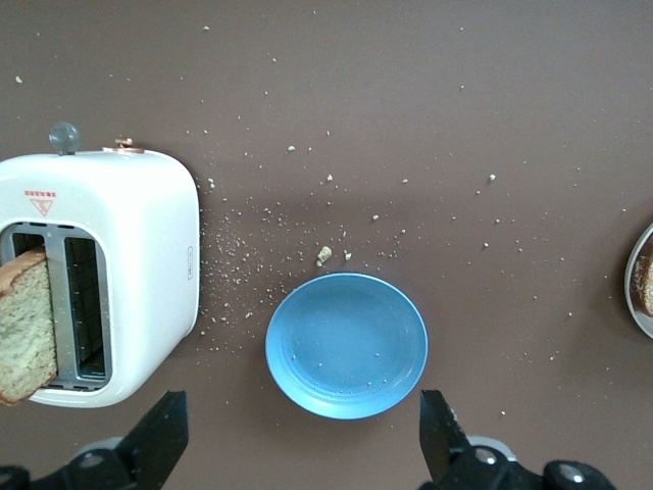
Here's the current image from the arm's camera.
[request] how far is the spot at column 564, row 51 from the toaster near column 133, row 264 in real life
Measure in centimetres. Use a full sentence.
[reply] Going straight from the toaster near column 133, row 264 to the spot at column 564, row 51 covers 47.6 centimetres.
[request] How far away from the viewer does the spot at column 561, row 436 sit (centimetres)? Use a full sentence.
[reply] The camera is separated from the spot at column 561, row 436 by 53.7 centimetres.
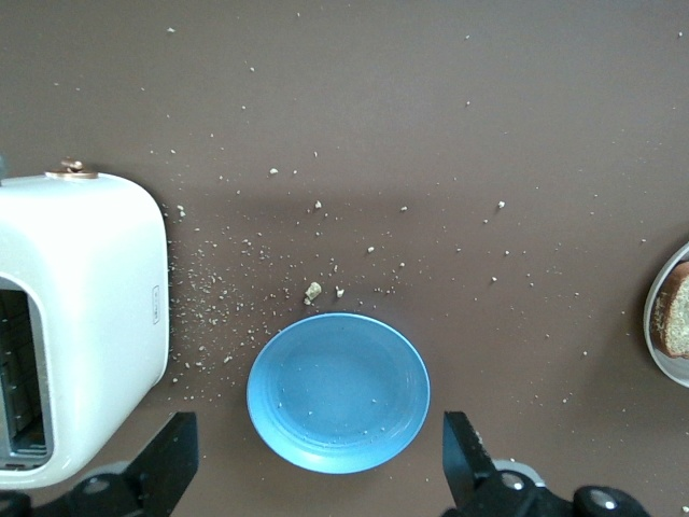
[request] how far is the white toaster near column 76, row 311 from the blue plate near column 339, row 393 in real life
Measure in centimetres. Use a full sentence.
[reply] Going straight from the blue plate near column 339, row 393 to the white toaster near column 76, row 311 covers 28.2 centimetres.
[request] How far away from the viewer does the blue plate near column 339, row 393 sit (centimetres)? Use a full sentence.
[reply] The camera is separated from the blue plate near column 339, row 393 by 47.1 centimetres.
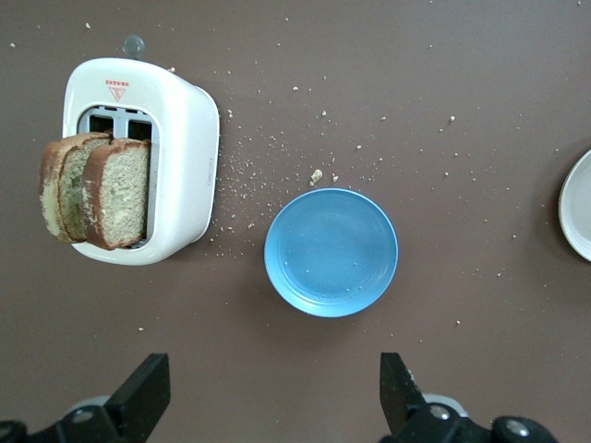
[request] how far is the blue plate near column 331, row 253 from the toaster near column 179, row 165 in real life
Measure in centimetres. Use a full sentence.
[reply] Going straight from the toaster near column 179, row 165 to the blue plate near column 331, row 253 covers 26.5 centimetres.
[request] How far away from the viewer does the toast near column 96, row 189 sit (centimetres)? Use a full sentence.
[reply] The camera is separated from the toast near column 96, row 189 by 31.3 centimetres.
